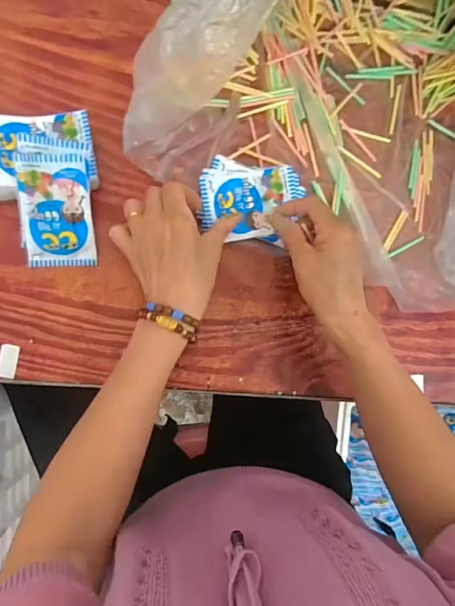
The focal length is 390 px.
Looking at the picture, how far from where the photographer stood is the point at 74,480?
0.284 meters

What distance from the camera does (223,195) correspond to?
411mm

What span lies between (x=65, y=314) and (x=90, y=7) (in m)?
0.331

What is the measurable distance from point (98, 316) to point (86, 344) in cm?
3.2

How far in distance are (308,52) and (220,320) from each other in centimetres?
32.3

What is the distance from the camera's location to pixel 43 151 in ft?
1.206

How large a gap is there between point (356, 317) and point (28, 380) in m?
0.319

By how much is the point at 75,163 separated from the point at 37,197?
49mm

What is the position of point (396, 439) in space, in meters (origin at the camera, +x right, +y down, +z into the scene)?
(0.150, 0.122, 0.344)

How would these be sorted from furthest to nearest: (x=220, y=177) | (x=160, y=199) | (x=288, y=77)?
1. (x=288, y=77)
2. (x=220, y=177)
3. (x=160, y=199)

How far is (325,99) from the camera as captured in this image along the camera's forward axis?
0.464m

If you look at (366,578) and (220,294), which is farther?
(220,294)

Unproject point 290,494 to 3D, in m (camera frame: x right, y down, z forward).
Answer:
(0.055, 0.167, 0.333)

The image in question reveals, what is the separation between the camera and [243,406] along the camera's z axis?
544 millimetres

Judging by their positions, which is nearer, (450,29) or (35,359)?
(35,359)

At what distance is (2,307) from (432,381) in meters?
0.473

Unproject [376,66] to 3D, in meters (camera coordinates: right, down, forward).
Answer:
(0.178, -0.283, 0.485)

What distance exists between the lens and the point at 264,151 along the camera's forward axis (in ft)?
1.461

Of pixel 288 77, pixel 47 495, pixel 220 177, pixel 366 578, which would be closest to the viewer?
pixel 366 578

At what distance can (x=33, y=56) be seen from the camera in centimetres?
41.6

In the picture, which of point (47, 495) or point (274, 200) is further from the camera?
point (274, 200)

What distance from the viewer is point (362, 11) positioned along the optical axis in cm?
47.9

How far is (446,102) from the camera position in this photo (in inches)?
19.29
